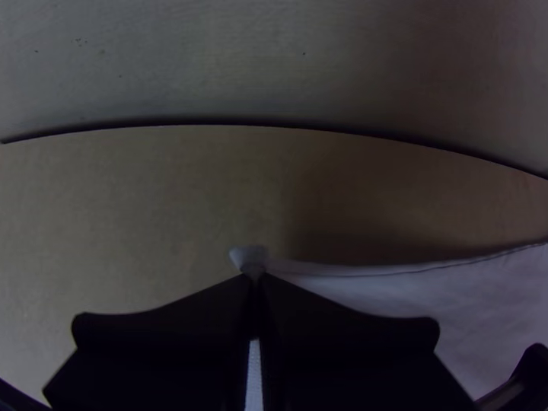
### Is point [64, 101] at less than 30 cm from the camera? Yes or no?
Yes.

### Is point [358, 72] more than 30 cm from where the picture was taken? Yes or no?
No.

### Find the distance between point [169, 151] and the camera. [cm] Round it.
16 cm.

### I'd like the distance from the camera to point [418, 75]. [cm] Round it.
14 cm.

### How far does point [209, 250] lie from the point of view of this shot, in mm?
148 mm.

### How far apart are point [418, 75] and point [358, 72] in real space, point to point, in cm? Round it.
4 cm.

